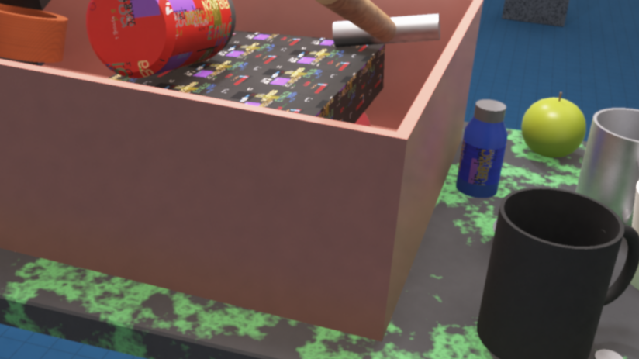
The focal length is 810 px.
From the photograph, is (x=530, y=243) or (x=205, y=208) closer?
(x=530, y=243)

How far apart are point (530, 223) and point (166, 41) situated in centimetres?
33.2

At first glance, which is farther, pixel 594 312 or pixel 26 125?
pixel 26 125

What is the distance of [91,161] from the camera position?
0.624m

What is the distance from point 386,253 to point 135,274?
217 mm

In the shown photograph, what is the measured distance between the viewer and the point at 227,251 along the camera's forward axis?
24.46 inches

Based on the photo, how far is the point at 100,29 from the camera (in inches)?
27.19

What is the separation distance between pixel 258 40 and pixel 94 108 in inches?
12.47

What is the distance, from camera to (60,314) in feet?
2.053

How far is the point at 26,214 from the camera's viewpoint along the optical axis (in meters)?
0.668

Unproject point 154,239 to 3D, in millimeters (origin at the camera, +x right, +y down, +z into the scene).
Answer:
(-130, 47, 638)

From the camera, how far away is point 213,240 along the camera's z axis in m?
0.621

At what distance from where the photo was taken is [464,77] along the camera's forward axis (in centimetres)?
83.9

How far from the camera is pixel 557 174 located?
2.918 feet

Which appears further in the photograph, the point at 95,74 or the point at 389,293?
the point at 95,74

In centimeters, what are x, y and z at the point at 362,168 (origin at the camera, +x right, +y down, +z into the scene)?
(3.0, -0.7, 55.5)

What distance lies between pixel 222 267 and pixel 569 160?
47.6 cm

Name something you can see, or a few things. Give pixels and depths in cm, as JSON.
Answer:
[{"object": "jar", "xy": [158, 28], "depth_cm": 67.3}, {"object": "mug", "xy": [625, 157], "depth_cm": 74.6}, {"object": "bottle", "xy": [482, 150], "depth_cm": 80.5}]
